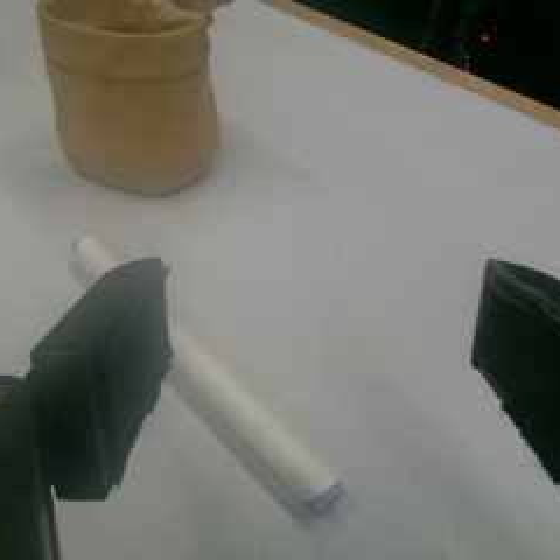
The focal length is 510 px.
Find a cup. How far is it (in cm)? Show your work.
Pixel: (134, 106)
Edge pixels: (53, 102), (211, 87)
Apparent size = √((211 - 53)² + (102 - 87)²) = 159 px
Actual size ≈ 7.6 cm
Depth = focal length × actual size / apparent size = 510 × 7.6 / 159 = 24.4 cm
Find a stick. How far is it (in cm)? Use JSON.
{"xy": [232, 409], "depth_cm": 16.2}
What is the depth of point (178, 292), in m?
0.212
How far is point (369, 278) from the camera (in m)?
0.232
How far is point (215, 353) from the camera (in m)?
0.190
